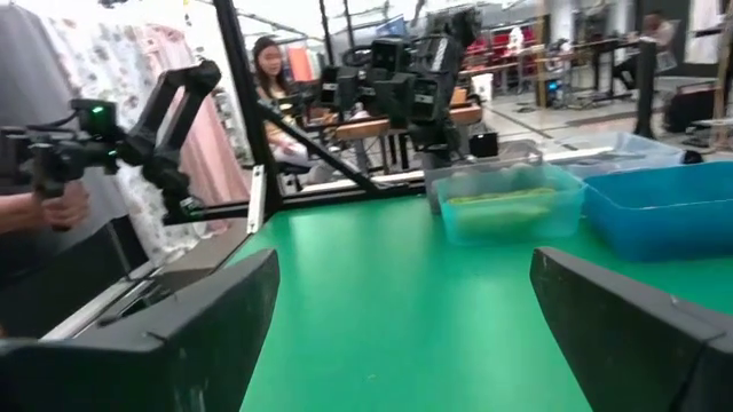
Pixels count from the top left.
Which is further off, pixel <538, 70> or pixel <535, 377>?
pixel <538, 70>
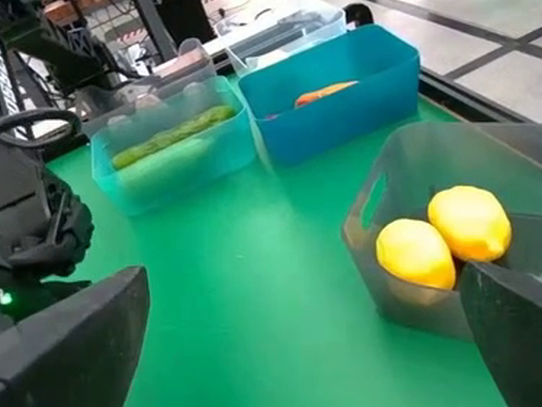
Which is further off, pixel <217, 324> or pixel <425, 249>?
pixel <217, 324>
